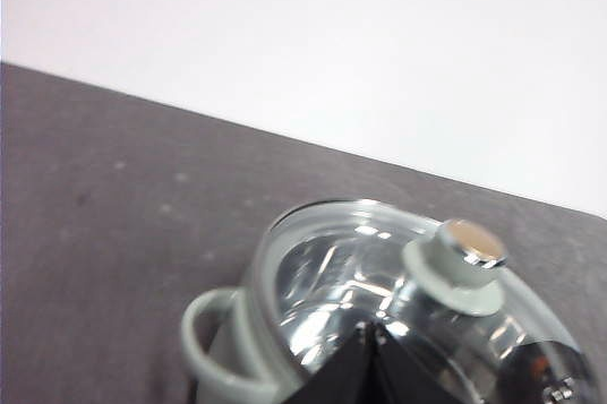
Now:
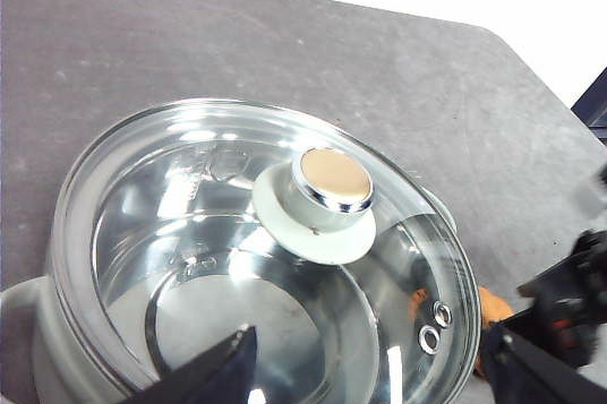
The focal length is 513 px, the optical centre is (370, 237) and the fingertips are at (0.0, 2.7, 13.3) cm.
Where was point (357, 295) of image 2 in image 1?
[464, 385]
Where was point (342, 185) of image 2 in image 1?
[480, 247]
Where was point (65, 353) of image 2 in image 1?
[247, 339]
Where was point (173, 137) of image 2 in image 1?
[345, 225]
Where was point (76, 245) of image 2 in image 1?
[268, 270]
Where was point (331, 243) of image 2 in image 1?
[466, 298]
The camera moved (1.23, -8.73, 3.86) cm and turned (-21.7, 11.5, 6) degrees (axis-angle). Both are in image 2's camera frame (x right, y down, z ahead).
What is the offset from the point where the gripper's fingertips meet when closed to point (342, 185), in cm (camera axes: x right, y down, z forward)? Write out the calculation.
In image 1: (480, 247)
Lens distortion: small
With the camera's turn undone = (480, 247) rotated by (21.7, -11.5, -6) degrees = (368, 39)
Shift in y = 39 - 185 = -146 px
Pixels from centre = 39 - 237 = -198 px
Depth = (focal length * move down - pixels from centre * move ahead) / shift = (513 * (-8.73) - (-198) * 3.86) / (-146) = (-4478.49 - (-764.28)) / (-146) = -3714.21 / (-146) = 25.4 cm
Right of the camera = (x - centre x) * depth / focal length = (342 - 370) * 25.4 / 513 = -1.4 cm
Down from the camera = (y - centre y) * depth / focal length = (185 - 237) * 25.4 / 513 = -2.6 cm
Offset = (right, down, depth) - fingertips = (-1.4, -2.6, 25.4) - (0.0, 2.7, 13.3) = (-1.4, -5.3, 12.1) cm
If I closed now, would that point be between the fingertips? no
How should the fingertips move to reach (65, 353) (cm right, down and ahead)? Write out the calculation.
In image 1: (247, 339)
Lens distortion: small
With the camera's turn undone = (247, 339) rotated by (21.7, -11.5, -6) degrees = (133, 161)
Shift in y = 161 - 353 = -192 px
Pixels from centre = 161 - 237 = -76 px
Depth = (focal length * move down - pixels from centre * move ahead) / shift = (513 * (-8.73) - (-76) * 3.86) / (-192) = (-4478.49 - (-293.36)) / (-192) = -4185.13 / (-192) = 21.8 cm
Right of the camera = (x - centre x) * depth / focal length = (65 - 370) * 21.8 / 513 = -13.0 cm
Down from the camera = (y - centre y) * depth / focal length = (353 - 237) * 21.8 / 513 = 4.9 cm
Offset = (right, down, depth) - fingertips = (-13.0, 4.9, 21.8) - (0.0, 2.7, 13.3) = (-13.0, 2.2, 8.5) cm
If I closed now, would that point be between the fingertips? no
